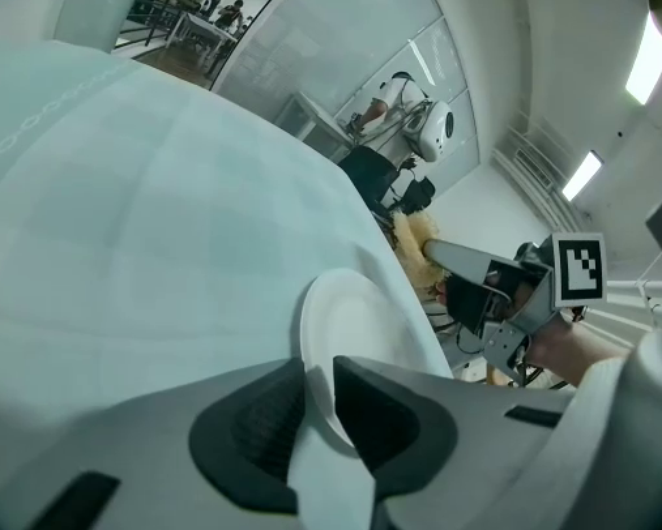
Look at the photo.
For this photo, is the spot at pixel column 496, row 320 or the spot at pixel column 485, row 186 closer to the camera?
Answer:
The spot at pixel column 496, row 320.
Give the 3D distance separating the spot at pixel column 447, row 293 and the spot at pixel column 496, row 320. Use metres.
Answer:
0.064 m.
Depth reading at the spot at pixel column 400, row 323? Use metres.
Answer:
0.214 m.
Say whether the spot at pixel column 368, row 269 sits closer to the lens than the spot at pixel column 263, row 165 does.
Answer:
No.
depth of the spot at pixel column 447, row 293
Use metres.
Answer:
0.221 m.
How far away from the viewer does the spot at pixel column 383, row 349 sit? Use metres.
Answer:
0.173 m.
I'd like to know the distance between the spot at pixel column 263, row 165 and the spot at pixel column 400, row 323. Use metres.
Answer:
0.233 m.
